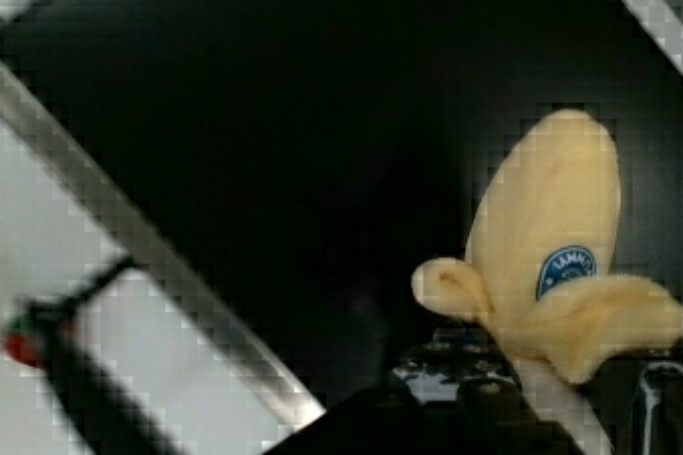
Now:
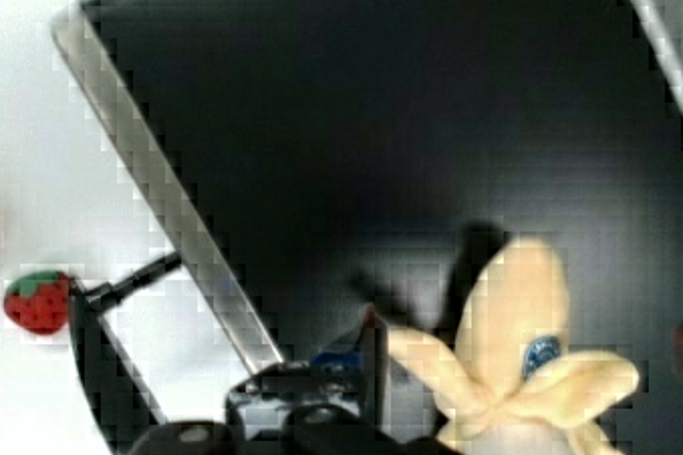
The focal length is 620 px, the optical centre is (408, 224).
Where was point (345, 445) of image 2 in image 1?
on the gripper
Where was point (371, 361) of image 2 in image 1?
on the gripper
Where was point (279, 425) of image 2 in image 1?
on the gripper
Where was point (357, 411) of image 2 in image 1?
on the gripper
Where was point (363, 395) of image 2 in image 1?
on the gripper
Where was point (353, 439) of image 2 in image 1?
on the gripper
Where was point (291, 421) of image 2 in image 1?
on the gripper
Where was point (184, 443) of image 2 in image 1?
on the gripper
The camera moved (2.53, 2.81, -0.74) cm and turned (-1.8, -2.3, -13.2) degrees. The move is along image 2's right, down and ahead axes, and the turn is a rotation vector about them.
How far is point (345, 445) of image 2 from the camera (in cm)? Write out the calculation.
Match in image 1: it moves with the camera, so can't triangulate
Depth ≈ 9.2 cm
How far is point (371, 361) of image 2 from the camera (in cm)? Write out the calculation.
Match in image 1: it moves with the camera, so can't triangulate
Depth ≈ 13.4 cm
